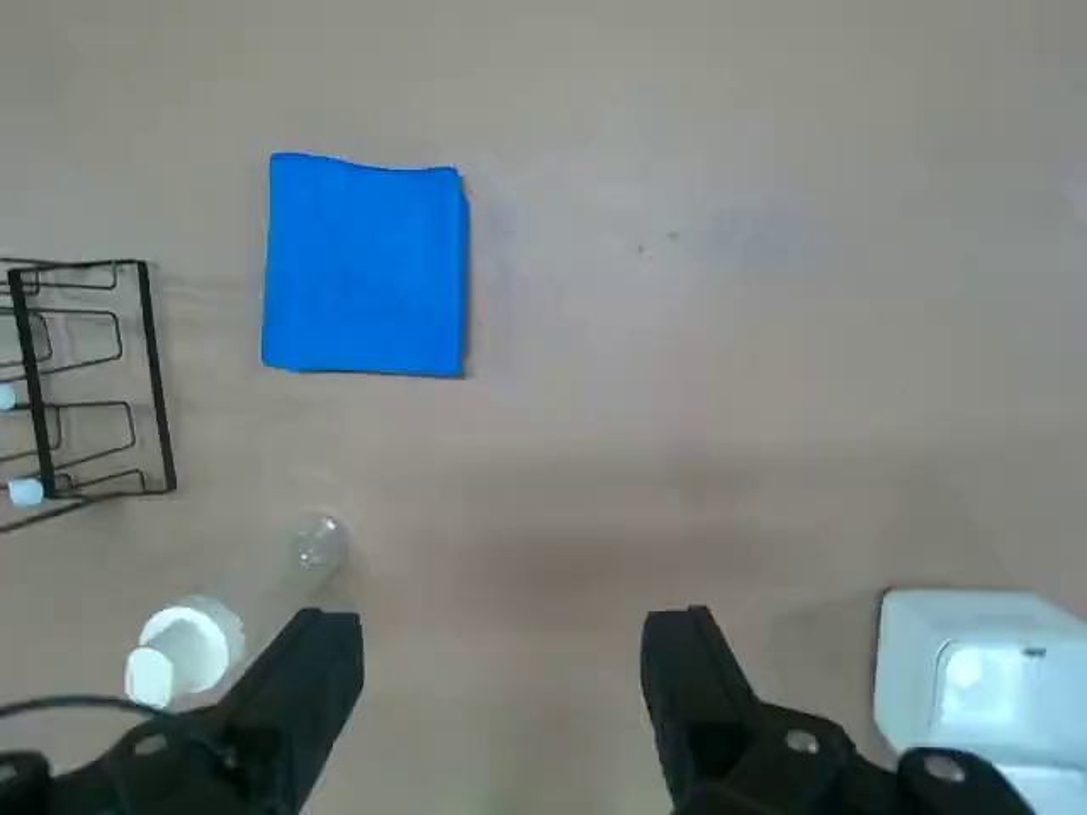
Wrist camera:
Operator: With the camera turning rightward, would whatever is at the centre of the current view leave the shot earlier or later than the white cap at <191, 644>?
Robot: later
Operator: If the blue cloth at <367, 241> and the white cap at <191, 644> were each packed in a box cut exactly to size, which box would the white cap at <191, 644> go into, the smaller box or the bigger box?
Robot: the smaller box
Operator: If both were equally far from the lens, would the white cap at <191, 644> block less of the view behind it than the blue cloth at <367, 241>?
Robot: yes
Operator: Suppose the robot wants the blue cloth at <367, 241> to leave its view as fast as possible. Should it rotate the camera right or left?
Robot: right
Operator: Turning the camera which way, left or right, would succeed in moving the blue cloth at <367, 241> toward the centre of the frame?
Robot: left
